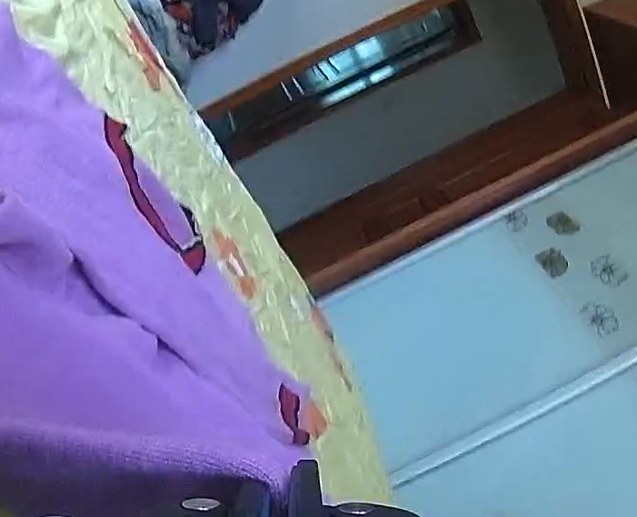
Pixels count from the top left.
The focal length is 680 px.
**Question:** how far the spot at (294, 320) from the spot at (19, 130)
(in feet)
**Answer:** 2.2 feet.

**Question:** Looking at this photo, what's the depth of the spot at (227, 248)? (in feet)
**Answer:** 2.7 feet.

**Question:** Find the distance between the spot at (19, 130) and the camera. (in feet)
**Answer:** 1.2 feet.

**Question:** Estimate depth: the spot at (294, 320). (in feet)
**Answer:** 3.3 feet.

